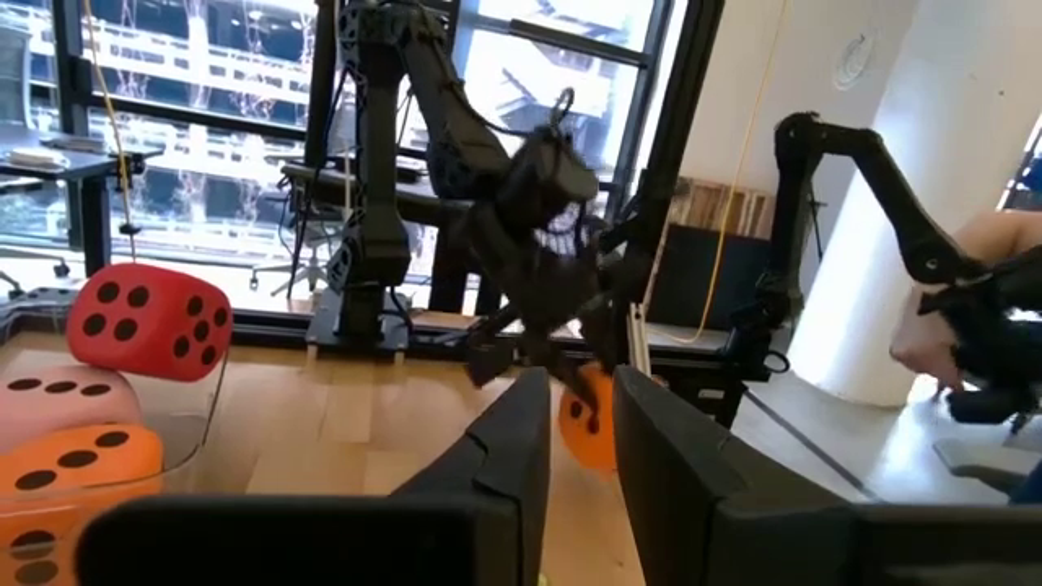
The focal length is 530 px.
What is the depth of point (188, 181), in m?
2.906
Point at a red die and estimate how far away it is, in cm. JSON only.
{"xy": [150, 316], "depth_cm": 39.5}
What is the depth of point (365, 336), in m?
0.693
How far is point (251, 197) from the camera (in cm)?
302.2
